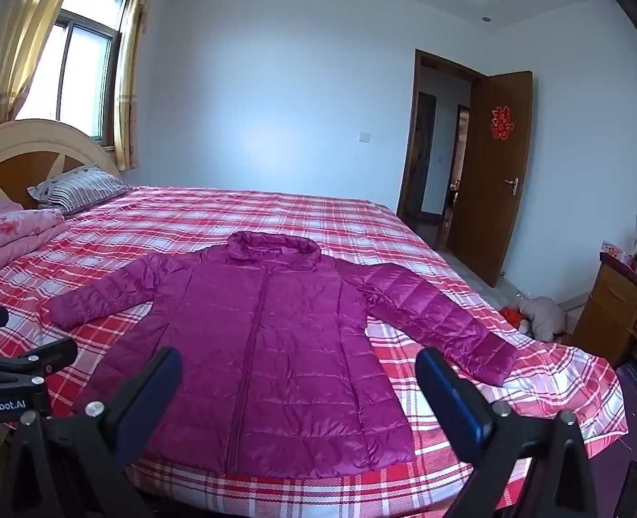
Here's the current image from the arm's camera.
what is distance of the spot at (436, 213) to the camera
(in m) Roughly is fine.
4.6 metres.
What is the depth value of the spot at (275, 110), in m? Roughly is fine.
2.2 metres.
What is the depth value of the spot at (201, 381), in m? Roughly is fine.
0.3 metres.
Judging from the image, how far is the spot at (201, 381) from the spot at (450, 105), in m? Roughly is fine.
4.9 metres.
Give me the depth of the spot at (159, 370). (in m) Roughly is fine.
0.1 metres.
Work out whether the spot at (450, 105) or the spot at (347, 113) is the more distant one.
The spot at (450, 105).
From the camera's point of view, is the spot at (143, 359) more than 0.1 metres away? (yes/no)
Yes.
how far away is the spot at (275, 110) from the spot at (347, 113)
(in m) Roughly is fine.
0.7 metres.
